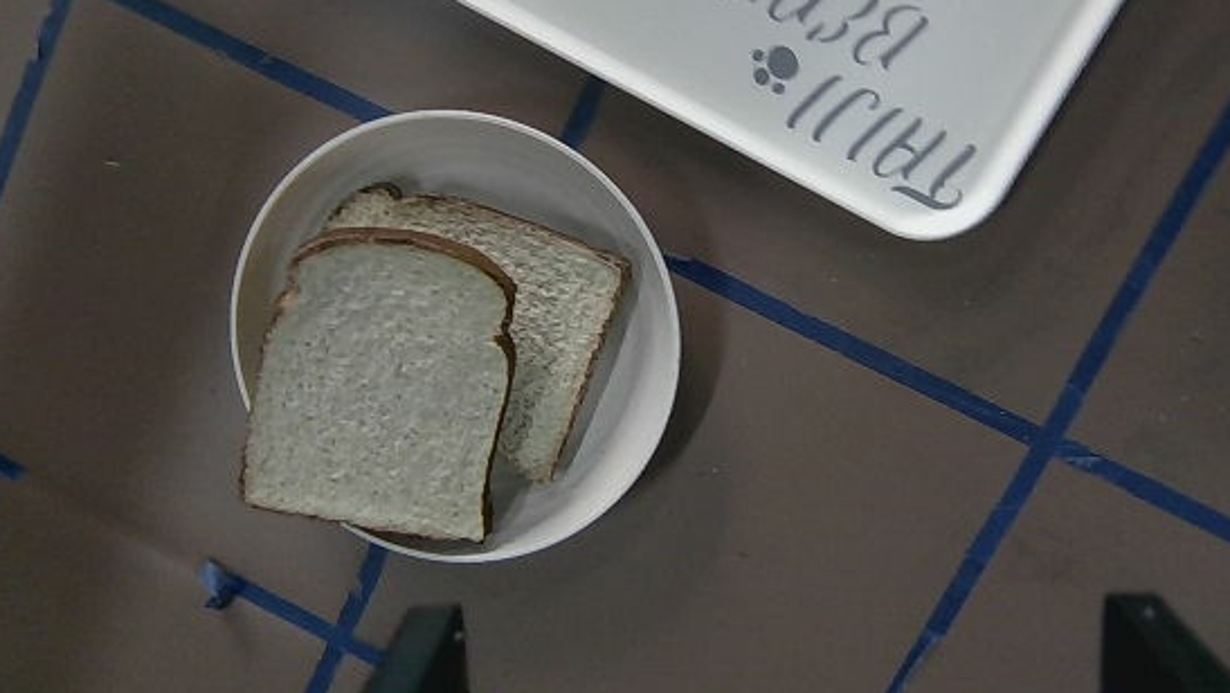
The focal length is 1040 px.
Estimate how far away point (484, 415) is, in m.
0.443
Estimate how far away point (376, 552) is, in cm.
49.6
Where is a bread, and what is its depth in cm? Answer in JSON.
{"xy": [387, 363], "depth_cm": 43.3}
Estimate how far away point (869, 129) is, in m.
0.440
